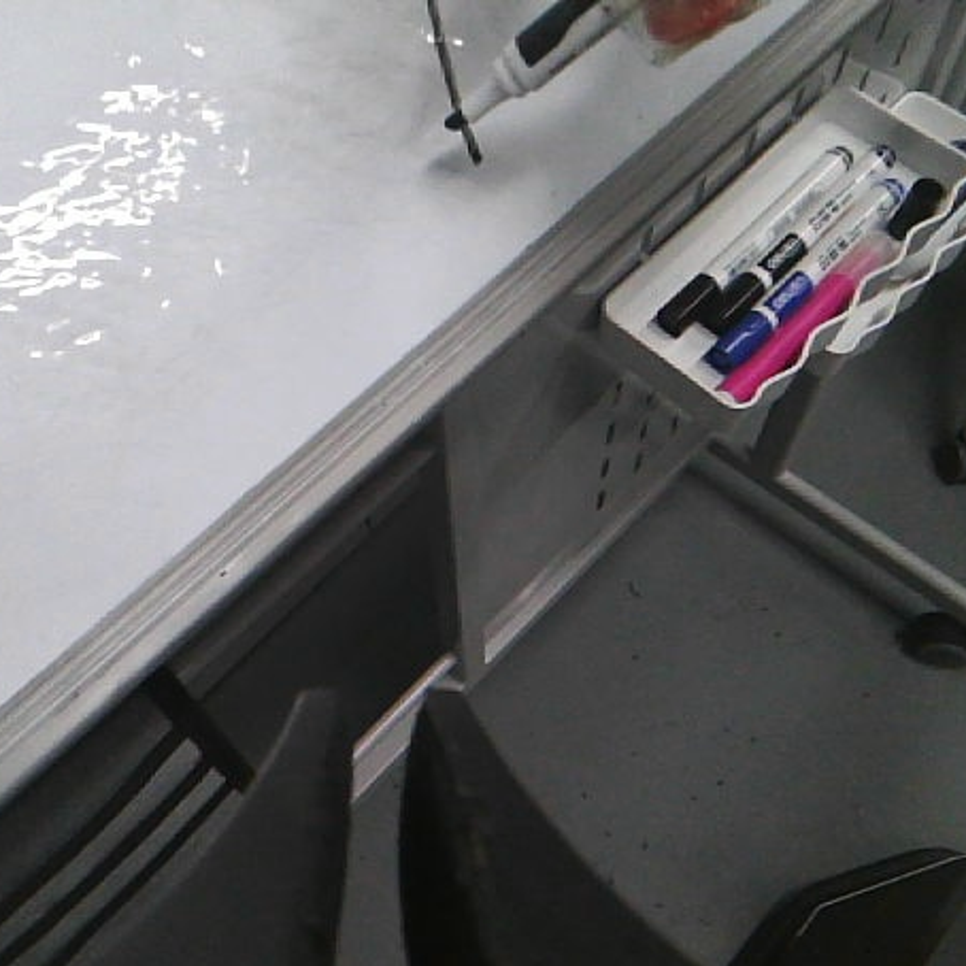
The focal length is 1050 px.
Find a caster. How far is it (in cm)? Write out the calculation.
Location: (941, 641)
Opposite edges: (938, 611), (938, 669)
Apparent size = 669 - 611 = 58 px
Actual size: about 5.9 cm
Depth = focal length * actual size / apparent size = 1050 * 5.9 / 58 = 106.8 cm
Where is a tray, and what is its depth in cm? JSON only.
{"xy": [854, 96], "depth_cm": 54.1}
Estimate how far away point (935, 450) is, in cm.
117.8
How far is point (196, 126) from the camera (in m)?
0.278
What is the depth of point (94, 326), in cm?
27.1
